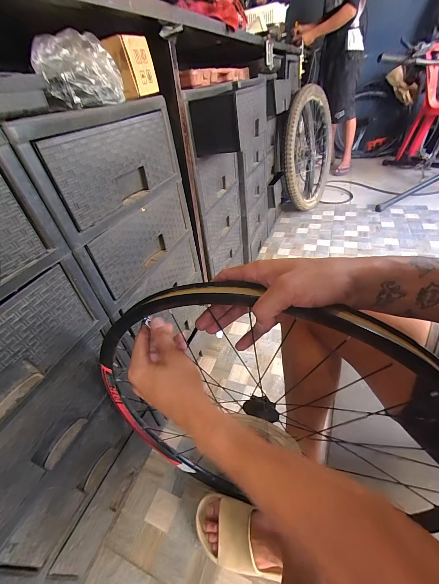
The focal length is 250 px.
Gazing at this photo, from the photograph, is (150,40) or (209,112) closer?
(150,40)

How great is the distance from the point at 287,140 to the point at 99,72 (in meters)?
1.247

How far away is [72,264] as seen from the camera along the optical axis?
15.52 inches

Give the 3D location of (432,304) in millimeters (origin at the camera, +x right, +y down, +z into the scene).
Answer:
(211, 13, 251)

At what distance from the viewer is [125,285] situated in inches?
20.30

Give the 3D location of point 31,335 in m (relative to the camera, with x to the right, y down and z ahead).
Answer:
(-0.258, 0.060, 0.348)

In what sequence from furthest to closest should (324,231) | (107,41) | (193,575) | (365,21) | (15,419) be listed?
(365,21) > (324,231) > (193,575) > (107,41) > (15,419)

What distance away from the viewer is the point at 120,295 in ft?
1.654

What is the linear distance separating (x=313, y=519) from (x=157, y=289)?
0.507 meters

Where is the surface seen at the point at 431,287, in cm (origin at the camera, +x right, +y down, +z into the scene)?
(20.5, -0.5, 24.5)

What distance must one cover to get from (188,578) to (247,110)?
1.083 m

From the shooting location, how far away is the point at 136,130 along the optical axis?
1.542 ft

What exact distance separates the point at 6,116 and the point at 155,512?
80.4 centimetres

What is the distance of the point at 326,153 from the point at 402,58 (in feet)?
2.359

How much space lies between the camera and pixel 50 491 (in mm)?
424

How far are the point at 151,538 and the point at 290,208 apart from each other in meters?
1.879

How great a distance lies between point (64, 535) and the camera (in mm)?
465

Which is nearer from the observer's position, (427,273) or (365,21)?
(427,273)

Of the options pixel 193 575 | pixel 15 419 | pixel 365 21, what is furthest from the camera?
pixel 365 21

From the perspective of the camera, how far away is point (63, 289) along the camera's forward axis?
384mm

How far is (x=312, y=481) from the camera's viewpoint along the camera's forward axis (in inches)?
9.33

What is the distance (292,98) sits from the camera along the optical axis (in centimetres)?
141.1

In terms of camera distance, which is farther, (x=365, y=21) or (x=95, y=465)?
(x=365, y=21)
